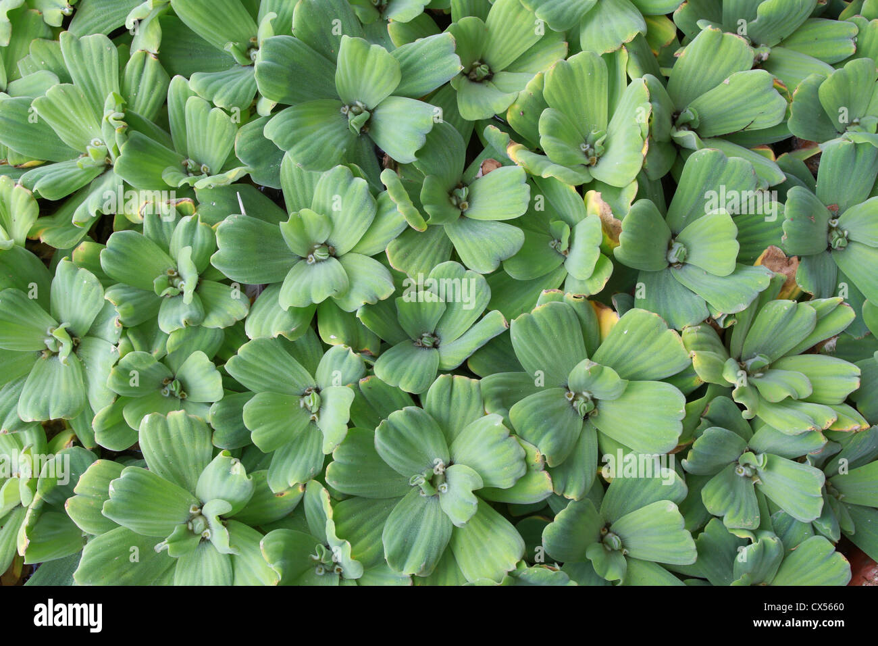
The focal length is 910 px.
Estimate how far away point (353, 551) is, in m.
0.454
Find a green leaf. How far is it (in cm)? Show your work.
Location: (119, 563)
Edge pixels: (79, 561), (175, 559)
Apparent size = √((175 − 79)² + (561 − 559)²) = 96 px
Actual size ≈ 4.9 cm
Depth = focal length × actual size / apparent size = 910 × 4.9 / 96 = 46.4 cm
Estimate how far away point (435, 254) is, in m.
0.478
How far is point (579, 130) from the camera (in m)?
0.490
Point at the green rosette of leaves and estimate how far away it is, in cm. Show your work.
Location: (589, 386)
Edge pixels: (482, 384), (682, 394)
Apparent size = √((682 − 482)² + (394 − 384)²) = 200 px
Actual size ≈ 10.2 cm
Depth = focal length × actual size / apparent size = 910 × 10.2 / 200 = 46.4 cm
